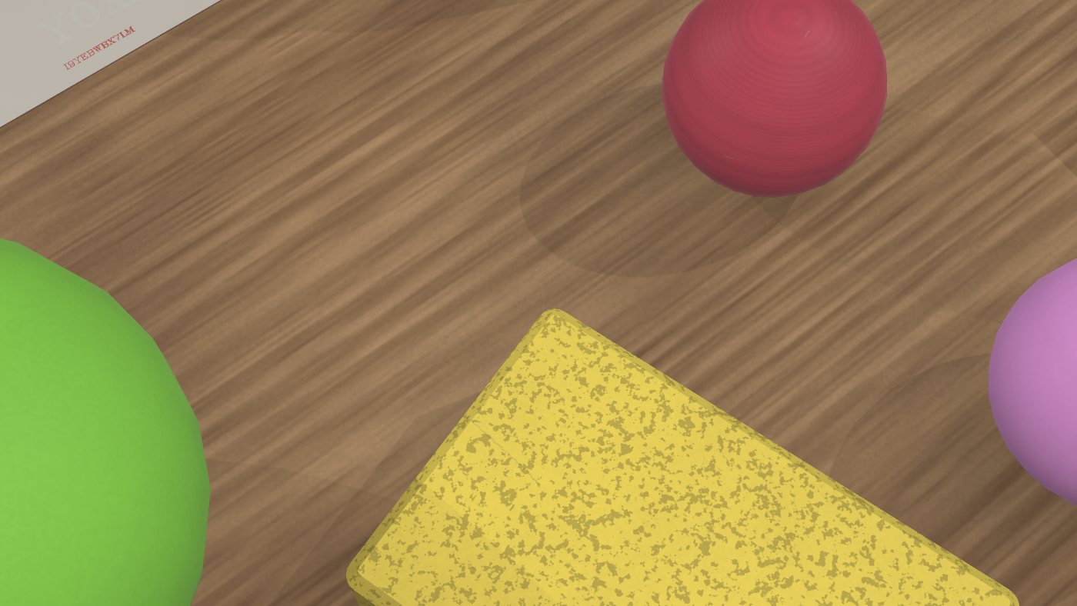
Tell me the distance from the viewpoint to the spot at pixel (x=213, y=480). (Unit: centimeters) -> around 22.7 cm
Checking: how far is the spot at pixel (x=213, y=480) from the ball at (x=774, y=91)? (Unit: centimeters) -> around 11.5 cm
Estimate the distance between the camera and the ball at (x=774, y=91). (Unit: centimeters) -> around 21.9 cm
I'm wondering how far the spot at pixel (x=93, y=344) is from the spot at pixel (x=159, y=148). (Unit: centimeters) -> around 9.1 cm
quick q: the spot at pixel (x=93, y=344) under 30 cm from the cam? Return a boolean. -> true
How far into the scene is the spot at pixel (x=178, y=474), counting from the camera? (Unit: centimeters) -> around 17.8 cm
